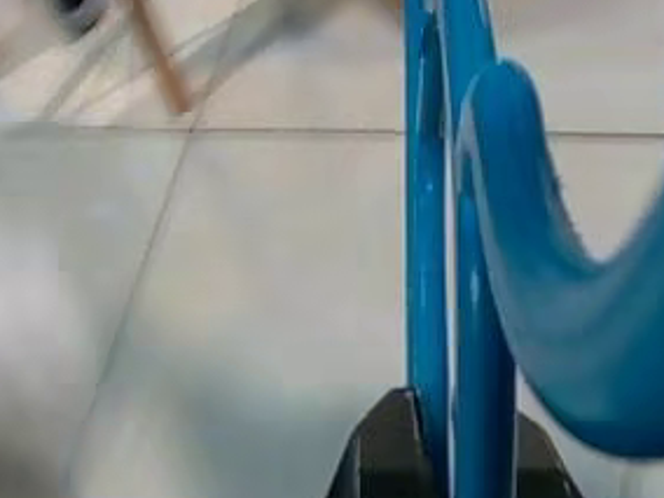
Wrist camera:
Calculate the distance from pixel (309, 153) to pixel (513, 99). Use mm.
898 mm
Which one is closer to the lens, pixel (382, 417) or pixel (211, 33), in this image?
pixel (382, 417)
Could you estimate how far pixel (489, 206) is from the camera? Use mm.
62 mm
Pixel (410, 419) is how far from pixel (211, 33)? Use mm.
1034 mm
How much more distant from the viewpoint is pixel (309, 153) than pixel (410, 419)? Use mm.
869 mm
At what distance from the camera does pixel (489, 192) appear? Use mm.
62 mm
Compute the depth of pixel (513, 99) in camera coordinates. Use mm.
66 mm
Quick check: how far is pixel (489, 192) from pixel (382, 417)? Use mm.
34 mm
